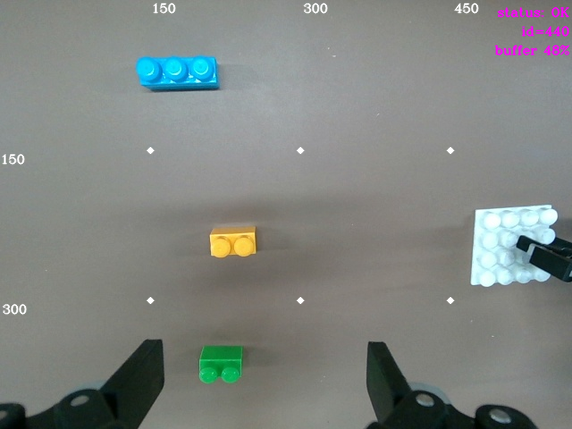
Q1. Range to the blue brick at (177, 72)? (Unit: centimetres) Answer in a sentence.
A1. The blue brick at (177, 72) appears at a camera distance of 41.8 centimeters.

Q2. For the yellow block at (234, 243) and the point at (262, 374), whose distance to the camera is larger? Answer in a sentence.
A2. Measured from the camera, the farther of the yellow block at (234, 243) and the point at (262, 374) is the point at (262, 374).

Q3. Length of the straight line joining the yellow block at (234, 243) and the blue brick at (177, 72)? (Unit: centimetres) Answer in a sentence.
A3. The segment joining the yellow block at (234, 243) and the blue brick at (177, 72) has a length of 22.9 centimeters.

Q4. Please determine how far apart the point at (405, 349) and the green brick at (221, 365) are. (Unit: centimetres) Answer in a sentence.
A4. Between the point at (405, 349) and the green brick at (221, 365), the distance is 31.0 centimeters.

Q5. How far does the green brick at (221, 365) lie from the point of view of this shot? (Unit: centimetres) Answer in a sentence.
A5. The z-distance from the camera to the green brick at (221, 365) is 51.8 centimeters.

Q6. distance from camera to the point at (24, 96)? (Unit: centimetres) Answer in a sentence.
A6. In camera coordinates, the point at (24, 96) has a depth of 45.0 centimeters.

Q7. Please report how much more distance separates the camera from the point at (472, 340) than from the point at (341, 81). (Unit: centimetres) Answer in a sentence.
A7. The extra depth of the point at (472, 340) over the point at (341, 81) is 11.6 centimeters.

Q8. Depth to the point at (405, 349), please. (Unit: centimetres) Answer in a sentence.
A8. Seen from the camera, the point at (405, 349) lies at a depth of 59.1 centimeters.

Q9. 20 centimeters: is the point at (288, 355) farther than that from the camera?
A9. yes

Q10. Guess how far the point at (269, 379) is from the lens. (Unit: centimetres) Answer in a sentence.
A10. In this image, the depth of the point at (269, 379) is roughly 57.9 centimeters.

